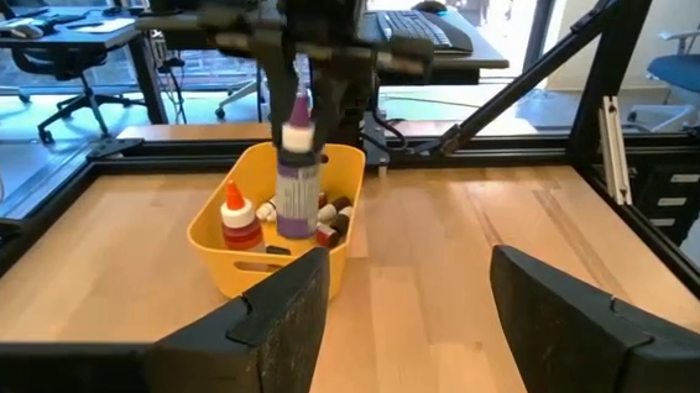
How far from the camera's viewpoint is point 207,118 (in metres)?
2.447

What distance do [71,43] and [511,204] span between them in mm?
1597

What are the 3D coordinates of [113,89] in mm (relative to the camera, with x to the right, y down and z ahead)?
(-1572, -712, 2717)

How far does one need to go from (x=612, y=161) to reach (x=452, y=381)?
0.399 meters

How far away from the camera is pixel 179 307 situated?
384 mm

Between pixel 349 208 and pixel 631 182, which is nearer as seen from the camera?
pixel 349 208

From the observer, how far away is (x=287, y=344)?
0.072 m

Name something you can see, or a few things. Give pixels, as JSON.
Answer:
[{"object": "yellow tray", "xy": [221, 247]}]

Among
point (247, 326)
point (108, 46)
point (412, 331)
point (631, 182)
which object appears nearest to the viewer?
point (247, 326)

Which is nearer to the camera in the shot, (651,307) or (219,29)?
(219,29)

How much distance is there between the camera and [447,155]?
0.582 m

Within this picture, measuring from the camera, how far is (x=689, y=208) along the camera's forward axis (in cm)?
62.3

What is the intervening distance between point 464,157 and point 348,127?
0.178 m

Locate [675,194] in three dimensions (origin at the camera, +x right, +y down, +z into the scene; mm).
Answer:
(522, -3, 611)

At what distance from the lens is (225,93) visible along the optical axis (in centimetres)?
278.3

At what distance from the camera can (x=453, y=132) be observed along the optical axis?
570mm

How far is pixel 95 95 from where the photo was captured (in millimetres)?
2611

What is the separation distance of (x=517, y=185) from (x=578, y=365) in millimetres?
526
